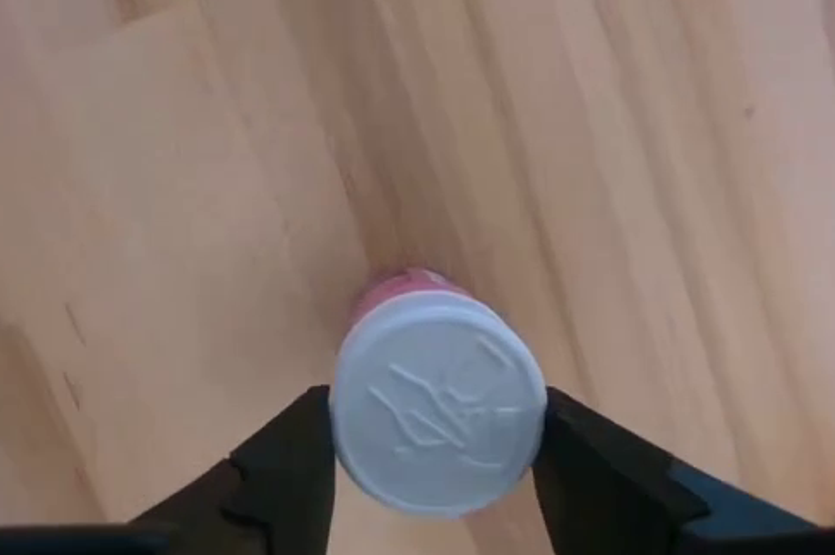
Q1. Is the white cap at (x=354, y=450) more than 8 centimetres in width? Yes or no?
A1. No.

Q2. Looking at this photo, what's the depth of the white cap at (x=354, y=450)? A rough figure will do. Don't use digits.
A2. Ten centimetres.

